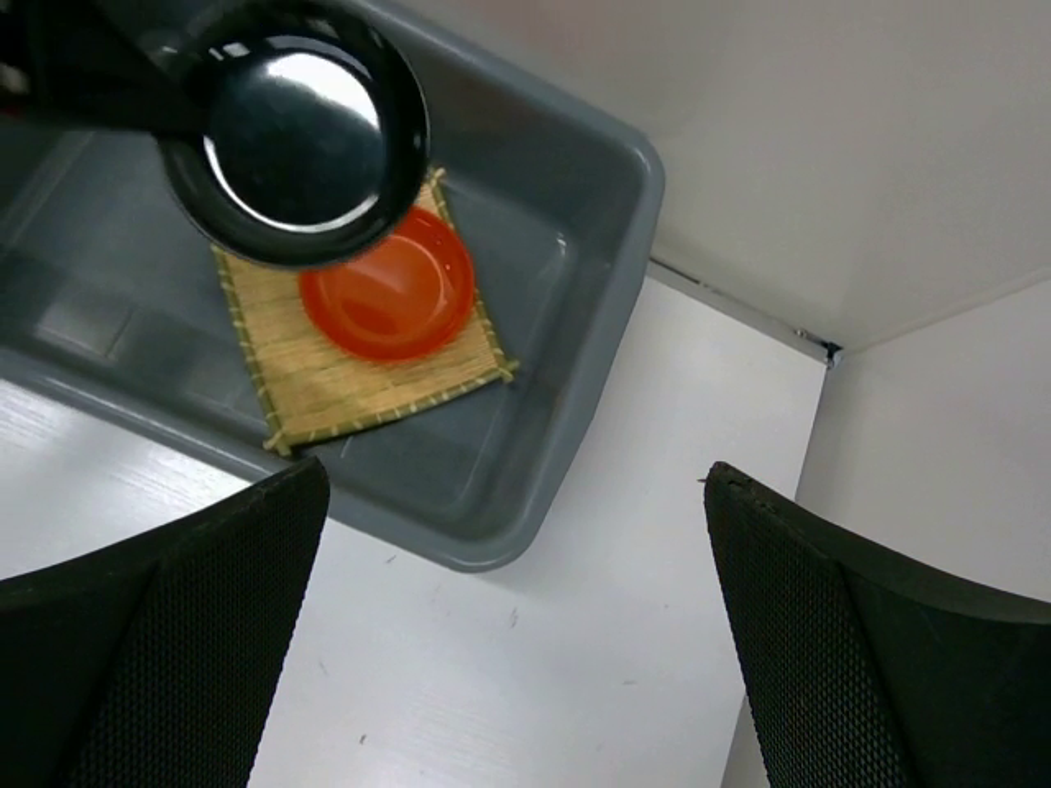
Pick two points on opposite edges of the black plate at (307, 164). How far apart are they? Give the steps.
Actual size ≈ 12.6 cm
Edge pixels: (208, 118), (426, 158)
Apparent size = √((426 − 208)² + (158 − 118)²) = 222 px
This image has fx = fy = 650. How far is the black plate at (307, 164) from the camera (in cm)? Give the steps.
Depth = focal length × actual size / apparent size = 650 × 12.6 / 222 = 36.9 cm
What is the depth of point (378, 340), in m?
0.567
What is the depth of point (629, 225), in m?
0.518
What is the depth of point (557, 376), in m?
0.527
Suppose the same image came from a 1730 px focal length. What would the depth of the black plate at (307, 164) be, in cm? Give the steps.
Depth = focal length × actual size / apparent size = 1730 × 12.6 / 222 = 98.2 cm
